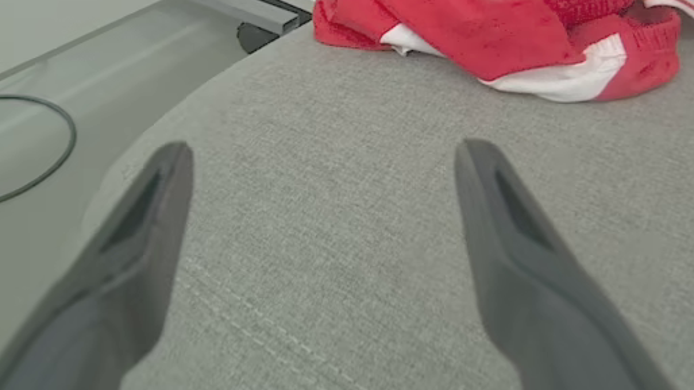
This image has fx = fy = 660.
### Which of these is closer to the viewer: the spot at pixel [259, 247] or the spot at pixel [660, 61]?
spot at pixel [259, 247]

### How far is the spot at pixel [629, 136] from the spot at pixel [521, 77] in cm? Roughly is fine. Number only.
6

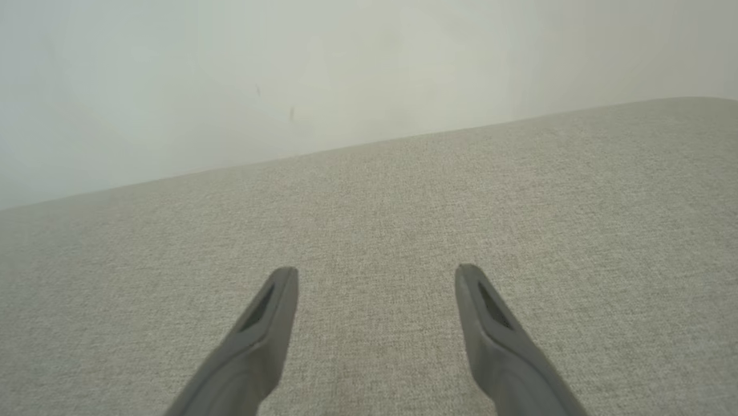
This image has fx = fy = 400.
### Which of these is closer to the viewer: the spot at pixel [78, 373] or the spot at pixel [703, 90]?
spot at pixel [78, 373]

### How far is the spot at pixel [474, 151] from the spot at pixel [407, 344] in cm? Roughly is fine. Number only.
20

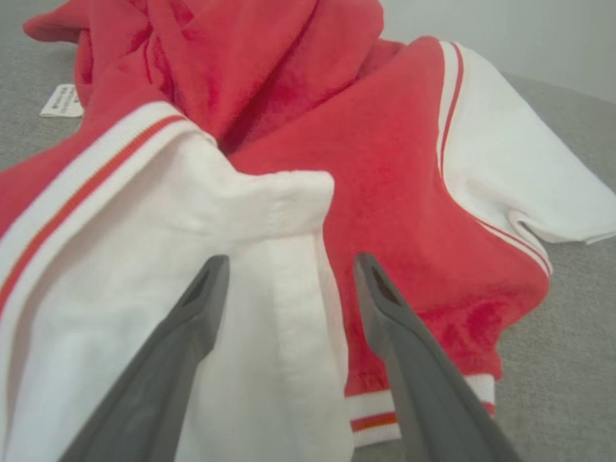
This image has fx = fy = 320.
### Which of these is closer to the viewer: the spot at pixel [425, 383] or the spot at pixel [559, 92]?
spot at pixel [425, 383]

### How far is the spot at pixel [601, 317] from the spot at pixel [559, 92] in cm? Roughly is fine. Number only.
23

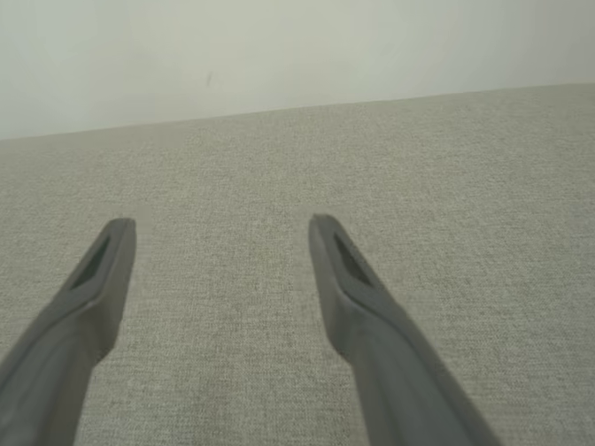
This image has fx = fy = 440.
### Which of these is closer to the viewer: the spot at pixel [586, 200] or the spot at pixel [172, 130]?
spot at pixel [586, 200]

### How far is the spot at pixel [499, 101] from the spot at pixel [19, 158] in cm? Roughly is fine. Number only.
46

